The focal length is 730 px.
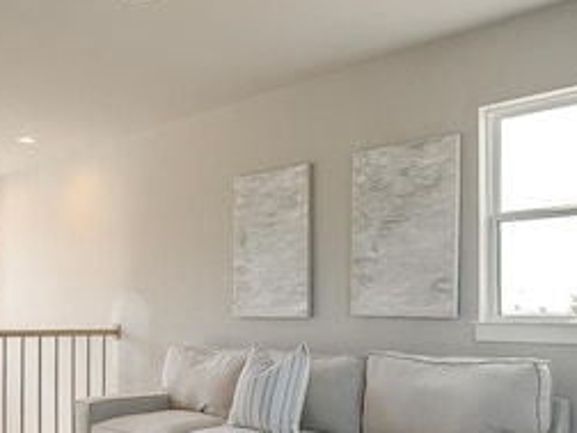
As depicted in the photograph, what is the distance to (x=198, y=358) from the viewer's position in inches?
196

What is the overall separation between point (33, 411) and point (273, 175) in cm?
415

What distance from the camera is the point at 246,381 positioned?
165 inches

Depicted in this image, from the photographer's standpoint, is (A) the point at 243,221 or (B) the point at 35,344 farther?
(B) the point at 35,344

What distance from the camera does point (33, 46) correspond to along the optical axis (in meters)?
4.36

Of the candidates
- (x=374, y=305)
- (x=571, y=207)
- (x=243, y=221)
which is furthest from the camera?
(x=243, y=221)

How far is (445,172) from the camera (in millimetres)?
4050

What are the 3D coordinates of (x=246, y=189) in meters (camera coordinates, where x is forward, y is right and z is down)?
(5.25, -0.30, -0.17)

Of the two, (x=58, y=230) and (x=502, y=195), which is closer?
(x=502, y=195)

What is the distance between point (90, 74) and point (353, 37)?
5.73 feet

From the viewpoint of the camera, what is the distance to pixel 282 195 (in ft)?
16.3

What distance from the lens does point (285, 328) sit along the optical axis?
4.92 metres

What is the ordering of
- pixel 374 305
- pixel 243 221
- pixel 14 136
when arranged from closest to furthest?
1. pixel 374 305
2. pixel 243 221
3. pixel 14 136

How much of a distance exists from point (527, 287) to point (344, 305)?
1.20 m

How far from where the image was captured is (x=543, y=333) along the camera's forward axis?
356cm

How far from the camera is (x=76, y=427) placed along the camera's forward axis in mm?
4771

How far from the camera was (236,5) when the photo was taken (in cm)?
380

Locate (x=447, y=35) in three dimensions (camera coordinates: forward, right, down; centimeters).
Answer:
(414, 87, -96)

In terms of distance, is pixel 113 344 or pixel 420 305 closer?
pixel 420 305

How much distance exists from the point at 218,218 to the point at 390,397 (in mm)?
2350

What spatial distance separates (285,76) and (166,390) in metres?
2.30

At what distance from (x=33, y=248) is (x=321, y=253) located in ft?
13.7

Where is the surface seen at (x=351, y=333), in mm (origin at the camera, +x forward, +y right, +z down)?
(4469, 392, 735)
